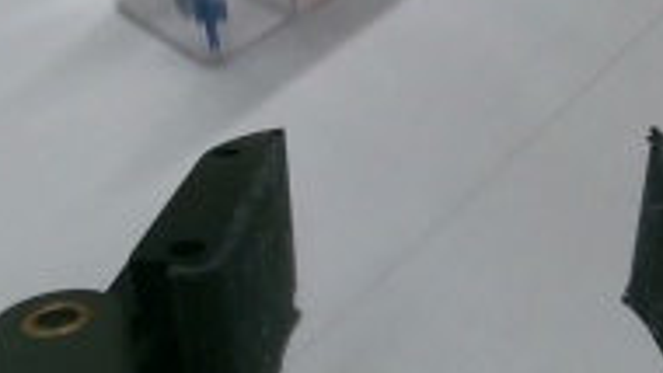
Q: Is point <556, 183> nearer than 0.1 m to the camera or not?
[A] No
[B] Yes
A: A
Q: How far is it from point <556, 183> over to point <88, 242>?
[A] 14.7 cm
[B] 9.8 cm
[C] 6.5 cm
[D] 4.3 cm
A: A
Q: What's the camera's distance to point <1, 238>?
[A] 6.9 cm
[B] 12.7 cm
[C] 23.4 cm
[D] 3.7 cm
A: C
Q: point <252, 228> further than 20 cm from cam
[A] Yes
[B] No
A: B
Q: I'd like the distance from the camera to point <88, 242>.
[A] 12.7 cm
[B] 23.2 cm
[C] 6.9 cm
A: B
